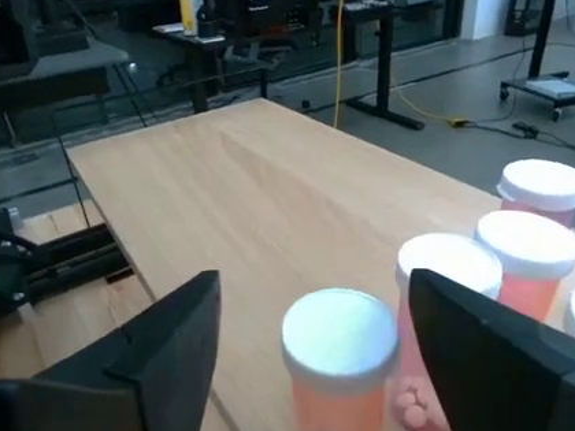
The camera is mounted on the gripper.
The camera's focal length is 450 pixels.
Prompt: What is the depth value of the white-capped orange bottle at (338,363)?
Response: 9 cm

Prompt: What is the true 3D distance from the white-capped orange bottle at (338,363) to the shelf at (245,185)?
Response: 21 cm

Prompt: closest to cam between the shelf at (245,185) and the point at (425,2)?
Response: the shelf at (245,185)

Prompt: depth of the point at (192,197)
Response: 28 cm

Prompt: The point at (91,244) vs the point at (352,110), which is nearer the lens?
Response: the point at (91,244)

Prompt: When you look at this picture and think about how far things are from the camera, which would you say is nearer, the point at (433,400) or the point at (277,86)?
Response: the point at (433,400)

